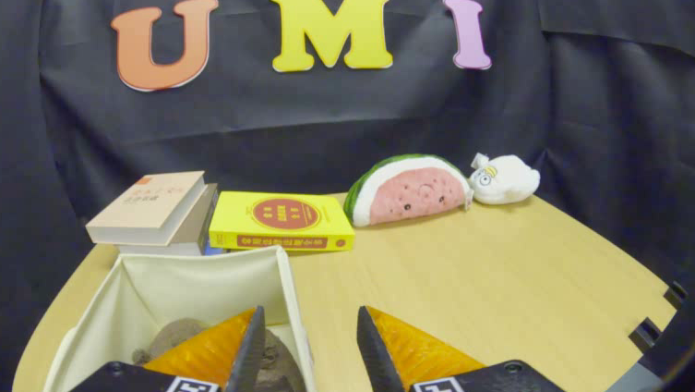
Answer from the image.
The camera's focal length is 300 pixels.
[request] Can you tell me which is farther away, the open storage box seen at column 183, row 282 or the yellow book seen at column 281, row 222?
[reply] the yellow book
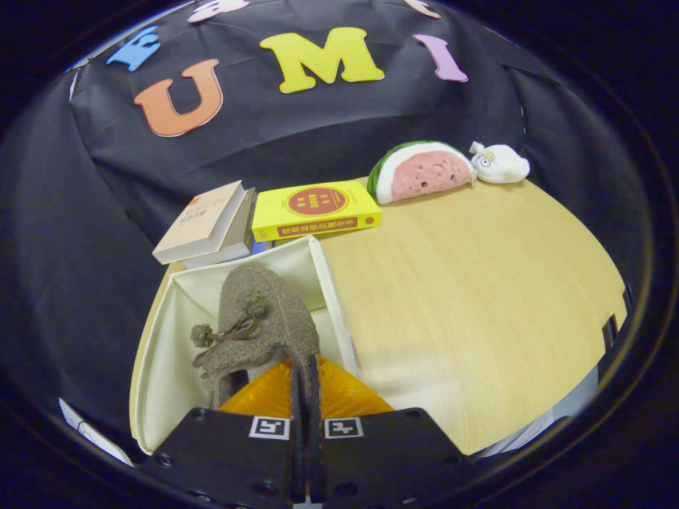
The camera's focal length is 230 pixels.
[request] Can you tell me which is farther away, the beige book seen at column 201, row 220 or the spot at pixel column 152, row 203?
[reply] the spot at pixel column 152, row 203
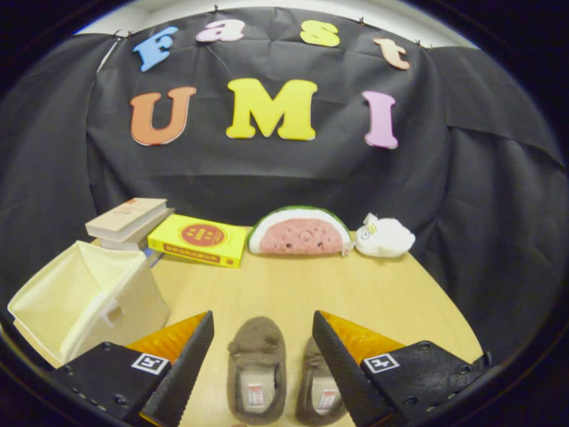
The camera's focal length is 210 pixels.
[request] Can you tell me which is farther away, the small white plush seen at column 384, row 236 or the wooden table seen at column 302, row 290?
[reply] the small white plush
